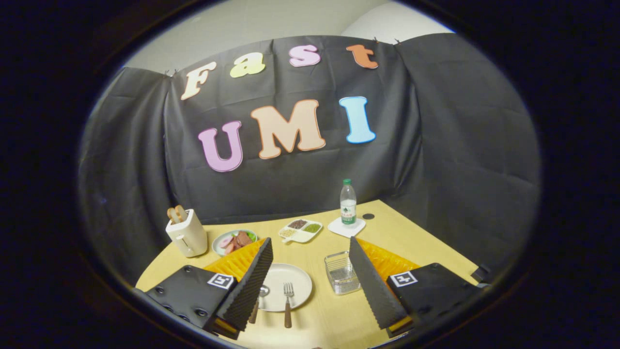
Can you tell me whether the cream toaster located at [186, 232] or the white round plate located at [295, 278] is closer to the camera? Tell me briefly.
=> Looks like the white round plate.
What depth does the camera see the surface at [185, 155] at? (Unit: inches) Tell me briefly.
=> Estimated at 30.3 inches.
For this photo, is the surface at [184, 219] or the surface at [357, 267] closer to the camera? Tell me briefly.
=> The surface at [357, 267], it seems.
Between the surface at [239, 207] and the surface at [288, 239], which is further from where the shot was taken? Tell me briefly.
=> I think the surface at [239, 207].
